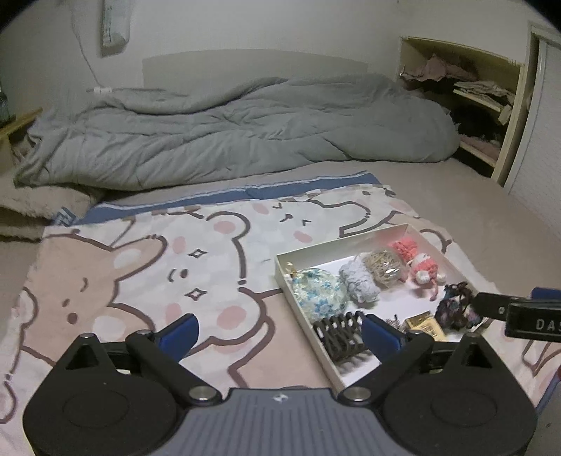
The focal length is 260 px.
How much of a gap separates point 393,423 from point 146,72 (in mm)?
1352

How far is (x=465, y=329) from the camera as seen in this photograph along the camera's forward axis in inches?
13.96

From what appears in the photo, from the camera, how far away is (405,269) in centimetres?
44.0

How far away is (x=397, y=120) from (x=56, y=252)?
4.271ft

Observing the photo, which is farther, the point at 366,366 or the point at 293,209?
the point at 293,209

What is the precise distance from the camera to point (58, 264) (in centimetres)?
42.4

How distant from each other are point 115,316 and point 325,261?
1.290 ft

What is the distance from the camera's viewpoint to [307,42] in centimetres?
98.9

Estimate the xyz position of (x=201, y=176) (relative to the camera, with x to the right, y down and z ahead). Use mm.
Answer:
(-233, -238, 730)

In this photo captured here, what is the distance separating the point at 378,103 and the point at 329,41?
17.68 inches

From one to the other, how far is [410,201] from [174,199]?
680mm

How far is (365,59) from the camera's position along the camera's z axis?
1118 mm

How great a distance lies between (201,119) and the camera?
84.5 cm

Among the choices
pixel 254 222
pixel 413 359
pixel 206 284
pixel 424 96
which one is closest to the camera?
pixel 413 359

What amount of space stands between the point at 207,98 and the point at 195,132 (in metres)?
0.271

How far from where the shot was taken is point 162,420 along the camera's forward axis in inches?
1.85

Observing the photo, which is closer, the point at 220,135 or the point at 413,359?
the point at 413,359

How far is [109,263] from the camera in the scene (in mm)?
460

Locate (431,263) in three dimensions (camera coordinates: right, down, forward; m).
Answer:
(0.281, 0.013, 0.427)

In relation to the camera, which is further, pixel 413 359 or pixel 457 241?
pixel 457 241

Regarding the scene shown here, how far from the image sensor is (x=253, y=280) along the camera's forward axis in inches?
17.92

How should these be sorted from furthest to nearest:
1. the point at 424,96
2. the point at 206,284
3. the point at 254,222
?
the point at 424,96 > the point at 254,222 > the point at 206,284

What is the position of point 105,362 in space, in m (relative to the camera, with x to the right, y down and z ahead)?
(-0.057, 0.035, 0.067)
